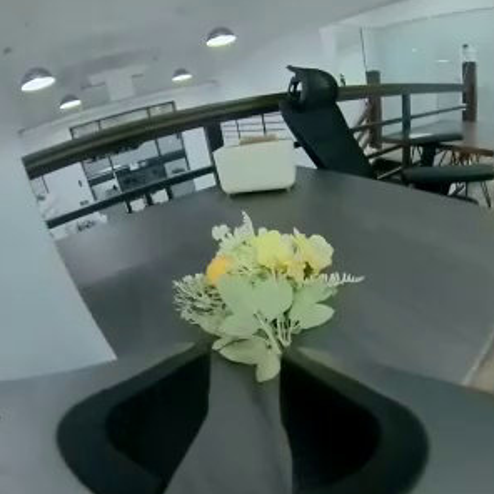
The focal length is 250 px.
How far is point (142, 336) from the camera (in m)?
0.287
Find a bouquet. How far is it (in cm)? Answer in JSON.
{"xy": [261, 286], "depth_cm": 22.8}
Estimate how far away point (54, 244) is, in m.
0.159
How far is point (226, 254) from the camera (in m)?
0.284
